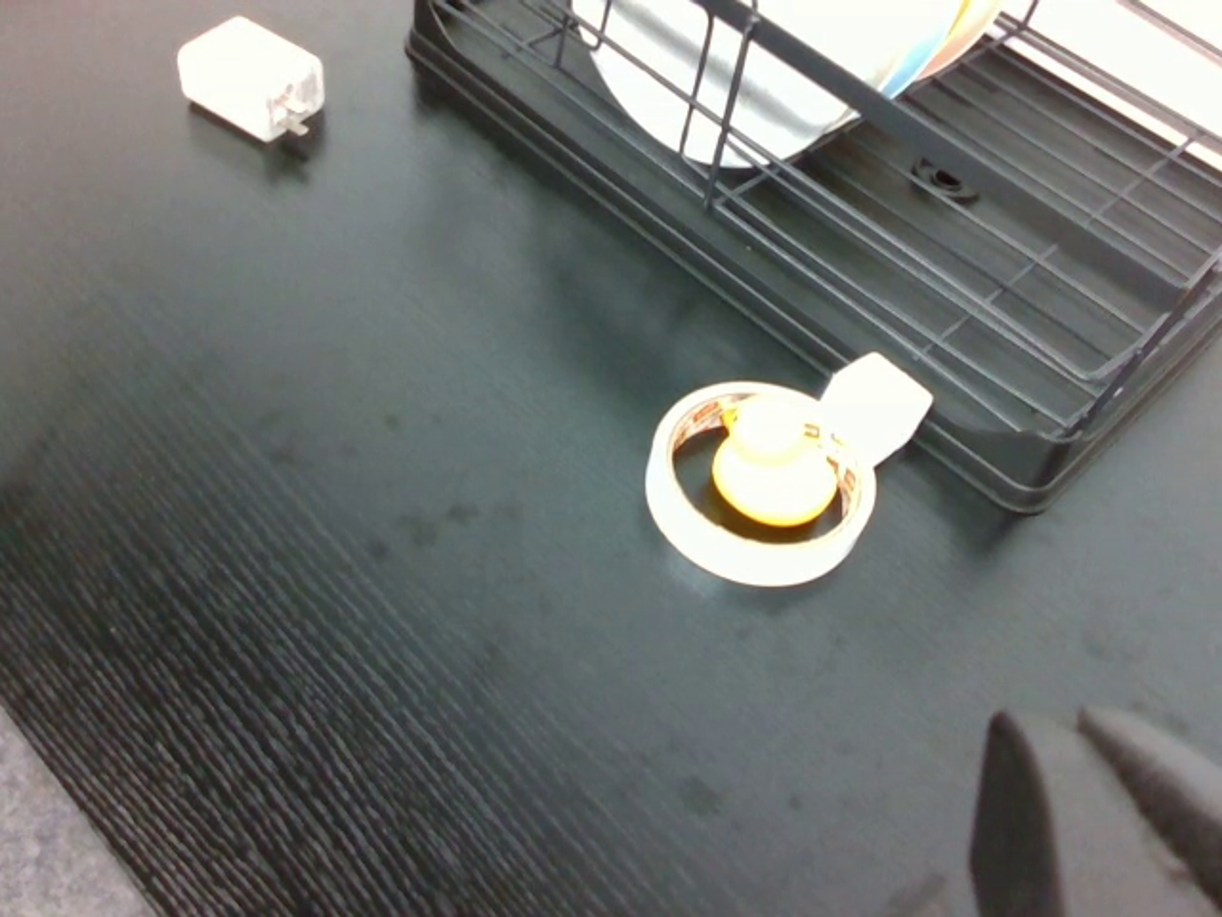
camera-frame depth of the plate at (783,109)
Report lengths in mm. It's roughly 580 mm from the lens.
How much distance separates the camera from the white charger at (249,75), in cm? That's 56.4 cm.
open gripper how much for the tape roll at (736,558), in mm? It's about 92 mm across.
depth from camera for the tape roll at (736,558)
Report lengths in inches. That's 18.1 in.
